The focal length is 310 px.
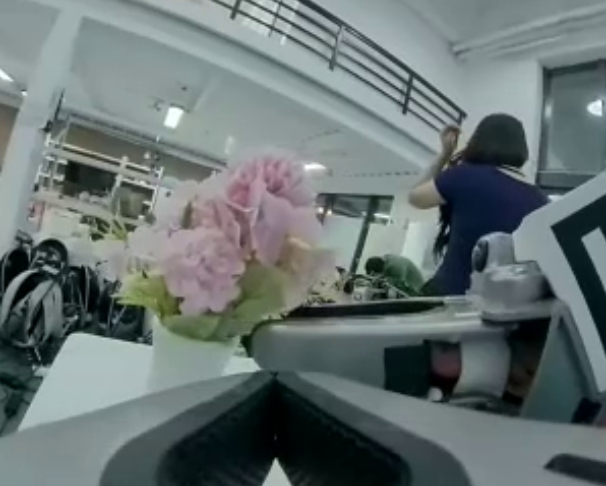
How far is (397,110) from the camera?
353.9 centimetres

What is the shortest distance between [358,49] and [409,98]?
1032 millimetres

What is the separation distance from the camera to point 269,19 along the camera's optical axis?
298.8cm

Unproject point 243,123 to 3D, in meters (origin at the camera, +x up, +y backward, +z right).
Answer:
(1.784, -4.277, -0.871)

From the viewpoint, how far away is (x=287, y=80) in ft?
9.382

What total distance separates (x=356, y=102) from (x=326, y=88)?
0.400 metres

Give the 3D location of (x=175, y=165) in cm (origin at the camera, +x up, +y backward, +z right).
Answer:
(171.5, -630.3, -280.8)

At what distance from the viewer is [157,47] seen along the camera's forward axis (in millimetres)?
2360

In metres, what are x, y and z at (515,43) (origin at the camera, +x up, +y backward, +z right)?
(2.847, -3.573, 3.199)

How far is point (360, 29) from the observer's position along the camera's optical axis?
3489mm

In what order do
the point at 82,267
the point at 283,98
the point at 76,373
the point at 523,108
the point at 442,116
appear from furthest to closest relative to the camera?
the point at 442,116 > the point at 523,108 > the point at 283,98 > the point at 82,267 > the point at 76,373

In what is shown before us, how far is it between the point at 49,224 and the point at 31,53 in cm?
256.9

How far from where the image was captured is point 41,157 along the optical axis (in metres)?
1.979

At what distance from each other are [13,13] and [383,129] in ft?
14.005

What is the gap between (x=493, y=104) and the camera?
410.0 centimetres

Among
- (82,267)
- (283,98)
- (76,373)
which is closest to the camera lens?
(76,373)

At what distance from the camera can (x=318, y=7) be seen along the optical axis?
298.1 centimetres

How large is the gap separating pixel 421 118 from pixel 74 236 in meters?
4.661

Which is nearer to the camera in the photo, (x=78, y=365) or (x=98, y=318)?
(x=78, y=365)

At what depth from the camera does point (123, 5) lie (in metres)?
1.955

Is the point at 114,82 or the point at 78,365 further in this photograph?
the point at 114,82

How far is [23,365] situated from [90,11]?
2.740 metres

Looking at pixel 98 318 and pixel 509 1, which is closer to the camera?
pixel 98 318
